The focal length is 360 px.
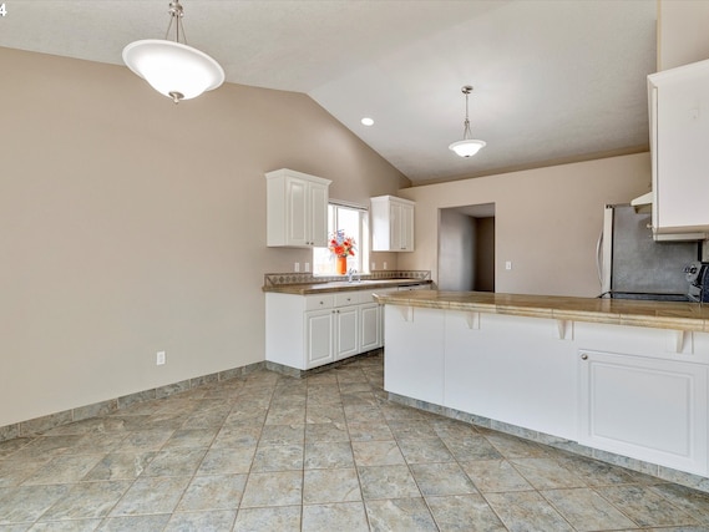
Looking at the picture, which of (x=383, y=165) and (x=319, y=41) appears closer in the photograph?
(x=319, y=41)

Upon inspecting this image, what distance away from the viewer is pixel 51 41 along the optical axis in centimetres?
253

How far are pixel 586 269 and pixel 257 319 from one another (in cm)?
417

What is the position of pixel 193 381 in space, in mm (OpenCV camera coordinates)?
(-1576, 1134, 3488)

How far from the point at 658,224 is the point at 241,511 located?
263cm

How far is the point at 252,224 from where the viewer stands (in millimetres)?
4017

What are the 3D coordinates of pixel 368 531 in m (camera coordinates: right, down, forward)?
(0.06, 1.20, 1.62)

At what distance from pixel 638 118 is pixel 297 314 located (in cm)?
454

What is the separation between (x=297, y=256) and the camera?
454 centimetres

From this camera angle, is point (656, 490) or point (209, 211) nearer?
point (656, 490)

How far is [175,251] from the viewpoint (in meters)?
3.37

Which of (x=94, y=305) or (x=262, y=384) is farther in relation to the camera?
(x=262, y=384)

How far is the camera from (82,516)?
1.70 m

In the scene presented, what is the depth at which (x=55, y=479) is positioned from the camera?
2005 millimetres

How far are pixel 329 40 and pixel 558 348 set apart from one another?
10.4 ft

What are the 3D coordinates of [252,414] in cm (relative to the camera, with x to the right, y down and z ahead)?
(-83, 120, 289)

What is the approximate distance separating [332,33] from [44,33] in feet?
6.93

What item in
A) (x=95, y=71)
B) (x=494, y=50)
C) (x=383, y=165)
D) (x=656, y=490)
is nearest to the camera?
(x=656, y=490)

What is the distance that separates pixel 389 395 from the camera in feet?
10.3

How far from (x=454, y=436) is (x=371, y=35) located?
3433mm

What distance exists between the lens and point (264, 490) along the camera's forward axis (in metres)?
1.91

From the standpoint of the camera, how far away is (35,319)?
2.58m

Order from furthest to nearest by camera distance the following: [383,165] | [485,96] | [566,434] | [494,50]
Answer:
1. [383,165]
2. [485,96]
3. [494,50]
4. [566,434]
